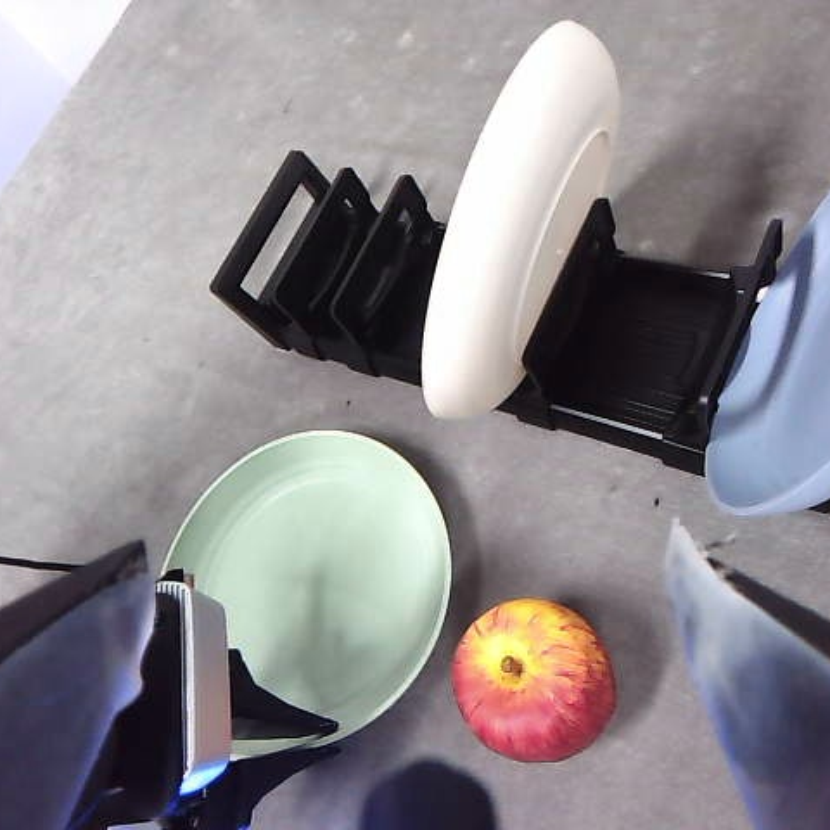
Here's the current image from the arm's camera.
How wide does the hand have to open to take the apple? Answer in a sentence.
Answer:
The real width of the apple is roughly 0.073 m.
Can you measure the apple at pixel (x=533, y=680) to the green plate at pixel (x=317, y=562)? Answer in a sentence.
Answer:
The green plate at pixel (x=317, y=562) lies at a distance from the apple of about 0.176 m.
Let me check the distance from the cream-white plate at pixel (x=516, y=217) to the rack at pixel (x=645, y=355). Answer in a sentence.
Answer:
The 3D distance between the cream-white plate at pixel (x=516, y=217) and the rack comes to 0.171 m.
